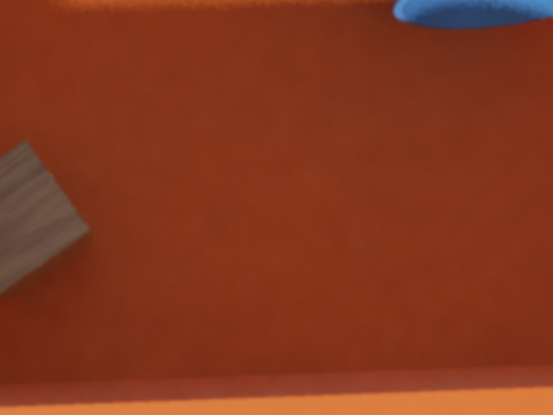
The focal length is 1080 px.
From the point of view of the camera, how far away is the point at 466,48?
0.475 metres

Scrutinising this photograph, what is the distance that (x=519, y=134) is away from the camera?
47.3 centimetres

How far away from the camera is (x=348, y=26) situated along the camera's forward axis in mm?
469

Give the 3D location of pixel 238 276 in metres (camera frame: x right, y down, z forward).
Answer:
(-0.016, 0.029, 0.449)

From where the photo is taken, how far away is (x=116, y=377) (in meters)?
0.436

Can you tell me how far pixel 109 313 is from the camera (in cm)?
43.9

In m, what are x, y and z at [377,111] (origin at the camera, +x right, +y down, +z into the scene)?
(0.042, -0.041, 0.466)

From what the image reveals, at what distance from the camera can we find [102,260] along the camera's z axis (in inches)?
17.38

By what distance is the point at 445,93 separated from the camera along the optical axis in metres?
0.471

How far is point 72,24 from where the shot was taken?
45.2 centimetres

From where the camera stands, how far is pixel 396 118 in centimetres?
46.7

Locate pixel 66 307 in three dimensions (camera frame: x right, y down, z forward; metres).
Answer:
(-0.086, 0.041, 0.437)
